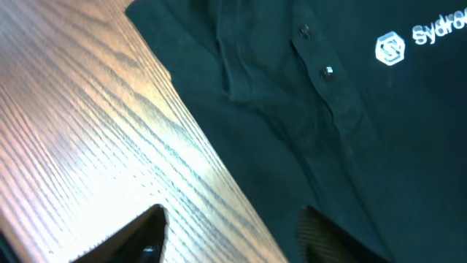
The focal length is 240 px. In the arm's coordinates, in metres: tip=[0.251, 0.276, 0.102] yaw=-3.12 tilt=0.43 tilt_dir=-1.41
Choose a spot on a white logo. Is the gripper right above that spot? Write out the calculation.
White logo: pixel (390, 50)
Where the gripper would land: (240, 171)
Error right in the image ≈ 0.121 m
Error up in the image ≈ 0.100 m
Image right, in the arm's axes = (cos(yaw), sin(yaw)) = (cos(-3.12), sin(-3.12)) = (-1.000, -0.022)
Image up, in the arm's axes = (-sin(yaw), cos(yaw)) = (0.022, -1.000)
Move = error right × image right + error up × image up = 0.121 × (-1.000, -0.022) + 0.100 × (0.022, -1.000) = (-0.119, -0.103) m
New position = tip + move = (0.251, 0.276) + (-0.119, -0.103) = (0.132, 0.173) m
Length of the move = √((-0.119)² + (-0.103)²) = 0.157 m
Lined up (within 0.02 m)? 0.157 ≥ 0.02, so no
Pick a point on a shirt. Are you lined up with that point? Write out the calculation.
Shirt: pixel (319, 85)
Where the gripper would land: (240, 171)
Error right in the image ≈ 0.066 m
Error up in the image ≈ 0.072 m
Image right, in the arm's axes = (cos(yaw), sin(yaw)) = (cos(-3.12), sin(-3.12)) = (-1.000, -0.022)
Image up, in the arm's axes = (-sin(yaw), cos(yaw)) = (0.022, -1.000)
Move = error right × image right + error up × image up = 0.066 × (-1.000, -0.022) + 0.072 × (0.022, -1.000) = (-0.064, -0.073) m
New position = tip + move = (0.251, 0.276) + (-0.064, -0.073) = (0.187, 0.203) m
Length of the move = √((-0.064)² + (-0.073)²) = 0.097 m
Lined up (within 0.02 m)? 0.097 ≥ 0.02, so no
